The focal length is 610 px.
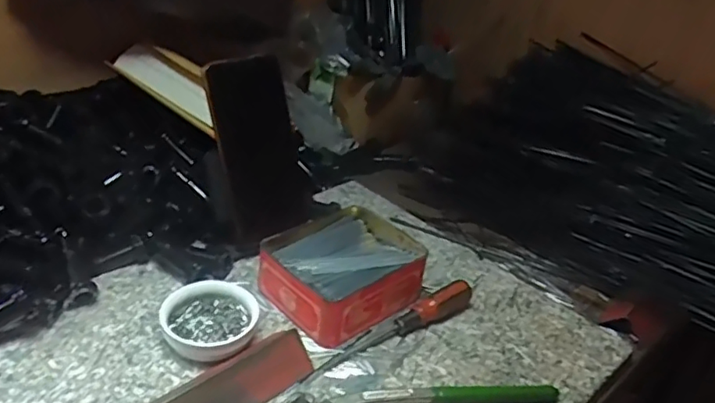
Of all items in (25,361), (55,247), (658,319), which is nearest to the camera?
(25,361)

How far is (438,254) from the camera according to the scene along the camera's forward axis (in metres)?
0.62

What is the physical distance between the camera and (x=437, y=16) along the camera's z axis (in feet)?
3.29

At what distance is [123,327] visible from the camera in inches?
18.83

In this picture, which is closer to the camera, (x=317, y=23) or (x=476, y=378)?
(x=476, y=378)

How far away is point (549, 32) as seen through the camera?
80.9 cm

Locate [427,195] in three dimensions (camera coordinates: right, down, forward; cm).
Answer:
(8.7, -0.7, 76.0)

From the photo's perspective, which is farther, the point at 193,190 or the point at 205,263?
the point at 193,190

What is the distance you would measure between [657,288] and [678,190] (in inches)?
4.31

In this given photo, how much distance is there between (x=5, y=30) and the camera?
61.0 centimetres

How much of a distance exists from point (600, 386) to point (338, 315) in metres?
0.22

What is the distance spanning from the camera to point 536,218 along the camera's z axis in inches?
26.29

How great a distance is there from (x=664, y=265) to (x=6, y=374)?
58.1 centimetres

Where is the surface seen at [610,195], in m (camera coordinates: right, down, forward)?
(0.270, -0.006, 0.653)

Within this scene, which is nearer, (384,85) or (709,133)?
(709,133)

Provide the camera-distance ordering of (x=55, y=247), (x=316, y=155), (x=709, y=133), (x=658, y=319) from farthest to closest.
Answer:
(x=316, y=155) → (x=709, y=133) → (x=658, y=319) → (x=55, y=247)

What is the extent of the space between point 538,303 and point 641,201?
0.18 m

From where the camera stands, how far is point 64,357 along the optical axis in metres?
0.44

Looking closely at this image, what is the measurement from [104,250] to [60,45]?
0.792ft

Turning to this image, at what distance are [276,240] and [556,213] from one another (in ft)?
1.03

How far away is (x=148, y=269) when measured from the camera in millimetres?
542

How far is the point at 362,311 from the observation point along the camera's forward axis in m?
0.50

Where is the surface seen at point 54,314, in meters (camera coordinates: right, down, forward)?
(-0.235, 0.087, 0.470)
